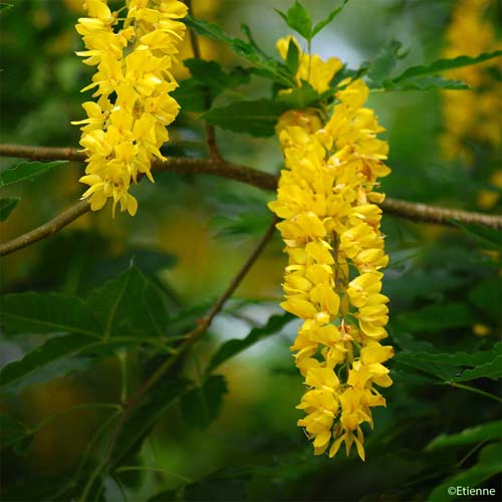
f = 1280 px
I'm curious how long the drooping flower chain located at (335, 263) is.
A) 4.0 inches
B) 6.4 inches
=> B)
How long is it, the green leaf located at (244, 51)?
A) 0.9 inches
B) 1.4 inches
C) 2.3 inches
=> C)
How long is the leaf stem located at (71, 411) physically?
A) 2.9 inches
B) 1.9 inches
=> B)
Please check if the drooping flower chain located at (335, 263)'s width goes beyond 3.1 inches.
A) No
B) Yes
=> A)
